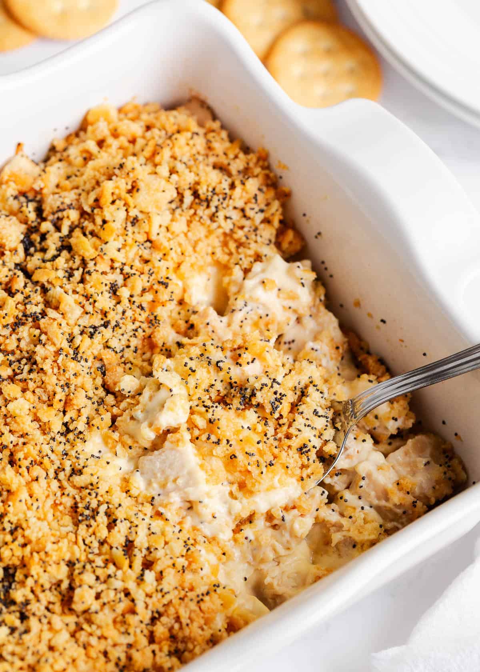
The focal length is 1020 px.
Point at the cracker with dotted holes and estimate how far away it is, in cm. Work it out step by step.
Pixel: (324, 65)
Endpoints: (269, 53), (381, 79)
Size in the image = √((381 - 269)² + (79 - 53)²) = 115 px
Physical size ≈ 4.6 cm
Depth = focal length · physical size / size in the image = 1020 · 4.6 / 115 = 40.8 cm
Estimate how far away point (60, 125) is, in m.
0.360
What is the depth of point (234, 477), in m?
0.323
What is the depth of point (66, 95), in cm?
35.2
